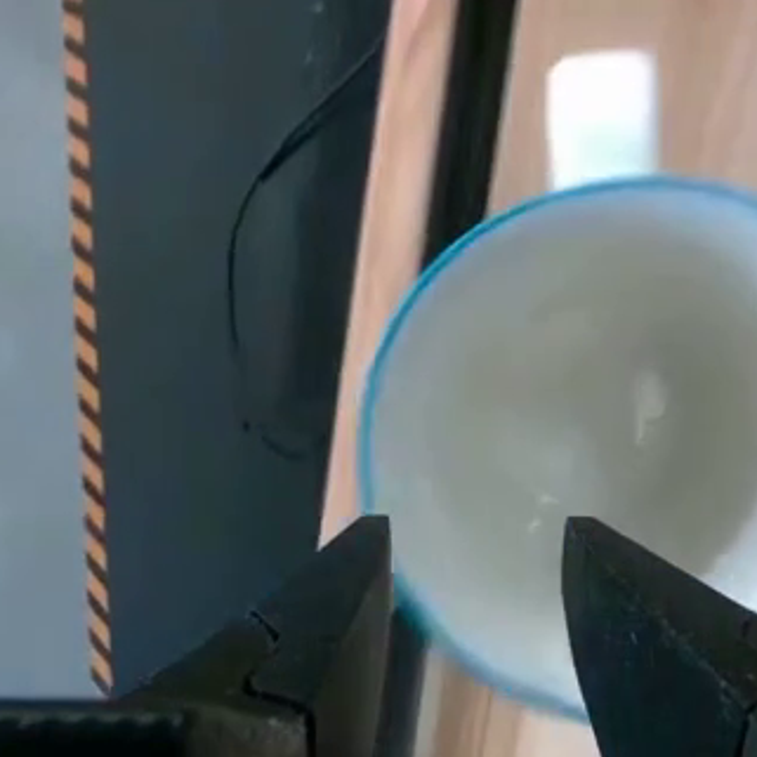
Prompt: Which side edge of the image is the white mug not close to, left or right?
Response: left

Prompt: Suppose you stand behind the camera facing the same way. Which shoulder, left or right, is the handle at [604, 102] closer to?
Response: right

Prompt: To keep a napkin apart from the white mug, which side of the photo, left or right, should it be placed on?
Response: left

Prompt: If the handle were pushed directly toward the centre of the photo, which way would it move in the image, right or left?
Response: left

